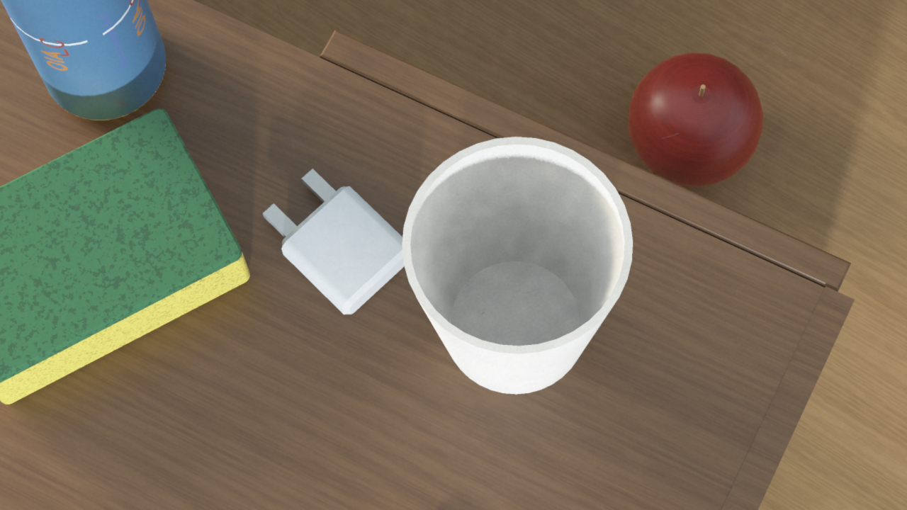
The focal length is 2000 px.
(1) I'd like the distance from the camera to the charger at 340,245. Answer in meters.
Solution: 0.813 m
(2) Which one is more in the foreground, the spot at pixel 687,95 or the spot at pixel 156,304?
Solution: the spot at pixel 156,304
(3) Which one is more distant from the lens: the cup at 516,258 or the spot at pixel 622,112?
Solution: the spot at pixel 622,112
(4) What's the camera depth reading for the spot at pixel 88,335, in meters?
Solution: 0.786 m
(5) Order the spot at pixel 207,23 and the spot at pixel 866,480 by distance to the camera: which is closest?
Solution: the spot at pixel 207,23
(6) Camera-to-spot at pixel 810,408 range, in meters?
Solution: 1.067 m
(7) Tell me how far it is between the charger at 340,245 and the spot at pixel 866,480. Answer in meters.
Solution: 0.378 m
